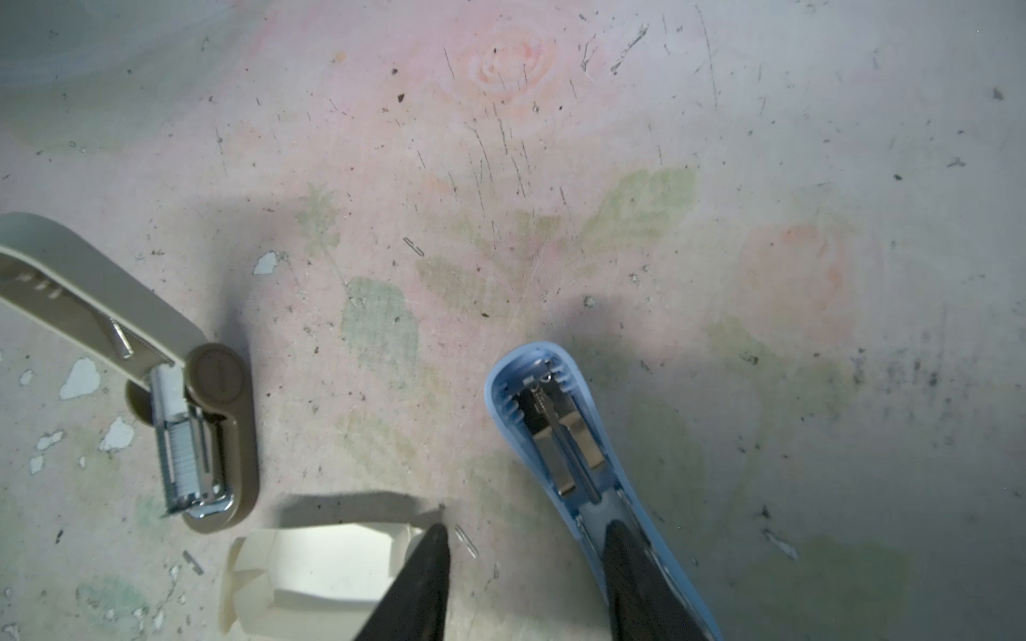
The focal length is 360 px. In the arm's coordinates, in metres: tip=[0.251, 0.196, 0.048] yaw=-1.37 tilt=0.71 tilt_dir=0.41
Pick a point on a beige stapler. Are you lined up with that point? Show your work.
Beige stapler: pixel (126, 321)
Spot straight below the gripper: (536, 509)
Gap right in the picture: about -0.127 m
Gap up in the picture: about 0.059 m
Picture right, in the arm's axes = (cos(yaw), sin(yaw)) = (cos(-1.37), sin(-1.37)) = (0.199, -0.980)
Picture up, in the arm's axes = (-sin(yaw), cos(yaw)) = (0.980, 0.199)
Move = gap right * picture right + gap up * picture up = -0.127 * (0.199, -0.980) + 0.059 * (0.980, 0.199) = (0.033, 0.136) m
Target = tip + move = (0.251, 0.196) + (0.033, 0.136) = (0.284, 0.332) m
Length of the move = sqrt(0.033^2 + 0.136^2) = 0.140 m
Lined up (within 0.02 m)? 0.140 >= 0.02, so no
